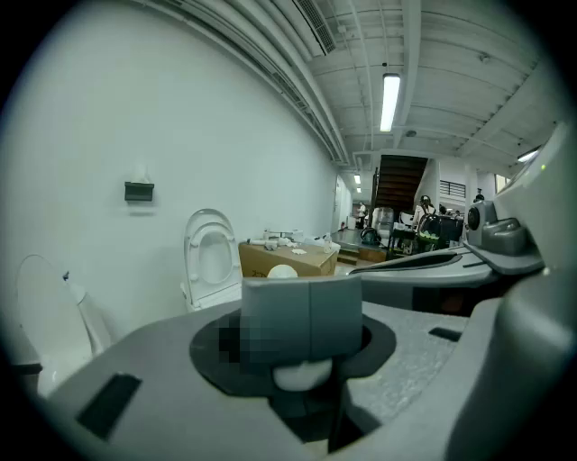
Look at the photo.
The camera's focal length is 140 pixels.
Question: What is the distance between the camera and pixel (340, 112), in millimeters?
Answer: The camera is 1928 millimeters from pixel (340, 112).

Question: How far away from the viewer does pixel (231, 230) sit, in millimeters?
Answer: Pixel (231, 230) sits about 889 millimeters away.

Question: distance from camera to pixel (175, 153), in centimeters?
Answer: Somewhere near 68 centimeters.

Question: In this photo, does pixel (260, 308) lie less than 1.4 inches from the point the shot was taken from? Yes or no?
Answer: no

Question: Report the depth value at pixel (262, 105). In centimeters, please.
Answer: Approximately 119 centimeters.

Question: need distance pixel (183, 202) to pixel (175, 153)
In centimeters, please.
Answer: They're about 34 centimeters apart.

